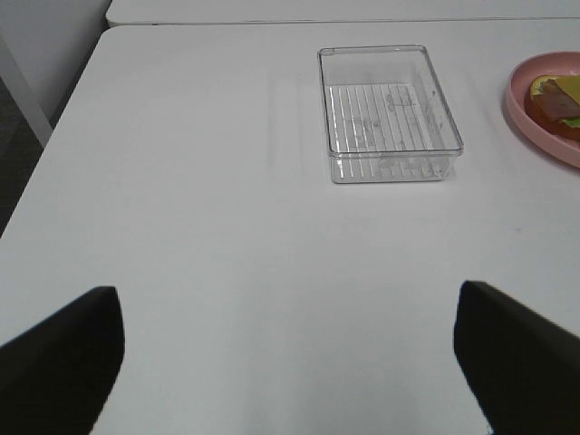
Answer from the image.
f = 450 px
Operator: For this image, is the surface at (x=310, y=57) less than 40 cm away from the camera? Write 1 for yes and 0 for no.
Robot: 0
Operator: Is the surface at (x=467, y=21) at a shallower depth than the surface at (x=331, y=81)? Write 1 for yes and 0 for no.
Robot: 0
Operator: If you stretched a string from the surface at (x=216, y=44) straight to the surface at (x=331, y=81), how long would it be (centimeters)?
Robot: 18.6
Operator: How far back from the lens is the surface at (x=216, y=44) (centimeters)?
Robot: 65.2
